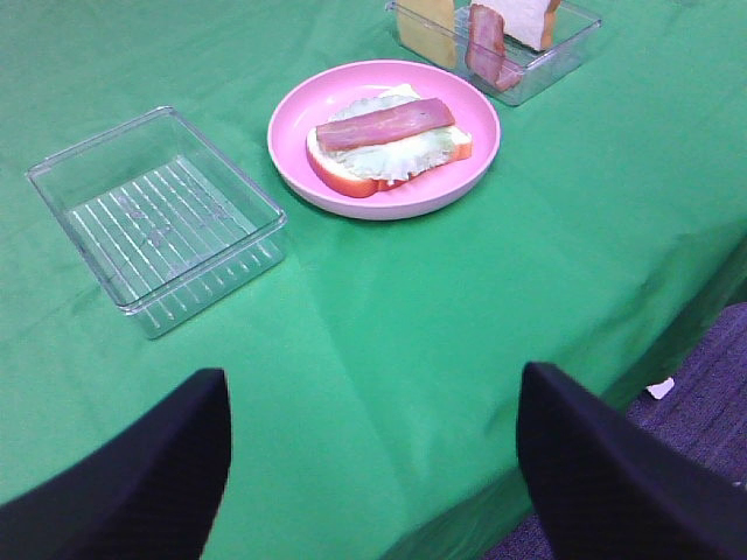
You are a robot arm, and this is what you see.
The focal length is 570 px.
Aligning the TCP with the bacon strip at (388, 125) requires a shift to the right.
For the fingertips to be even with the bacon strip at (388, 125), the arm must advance 43 cm.
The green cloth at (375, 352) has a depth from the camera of 41 cm.
